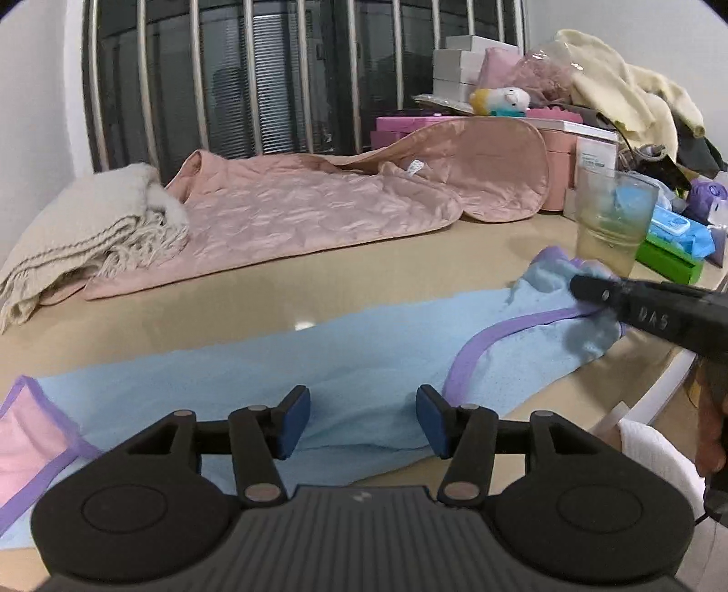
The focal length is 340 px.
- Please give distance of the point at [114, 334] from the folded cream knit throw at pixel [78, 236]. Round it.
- A string stretched from the point at [114, 334] to the folded cream knit throw at pixel [78, 236] would measure 0.20 meters.
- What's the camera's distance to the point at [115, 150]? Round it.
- From the viewpoint of this photo, the point at [115, 150] is 0.63 meters away.
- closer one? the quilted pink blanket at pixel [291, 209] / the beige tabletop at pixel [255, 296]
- Weighing the quilted pink blanket at pixel [291, 209] against the beige tabletop at pixel [255, 296] for camera distance, the nearer is the beige tabletop.
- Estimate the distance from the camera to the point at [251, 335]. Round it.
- The camera is separated from the point at [251, 335] by 0.24 meters.
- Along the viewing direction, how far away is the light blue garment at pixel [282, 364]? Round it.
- The camera depth at the light blue garment at pixel [282, 364] is 0.20 meters.
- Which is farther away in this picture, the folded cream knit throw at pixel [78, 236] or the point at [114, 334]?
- Of the folded cream knit throw at pixel [78, 236] and the point at [114, 334], the one sitting further away is the folded cream knit throw at pixel [78, 236].
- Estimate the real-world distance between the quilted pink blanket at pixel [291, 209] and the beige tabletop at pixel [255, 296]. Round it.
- The 3D distance between the quilted pink blanket at pixel [291, 209] and the beige tabletop at pixel [255, 296] comes to 0.25 meters.
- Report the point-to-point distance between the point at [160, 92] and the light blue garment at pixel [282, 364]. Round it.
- The estimated distance from the light blue garment at pixel [282, 364] to the point at [160, 92] is 0.82 meters.
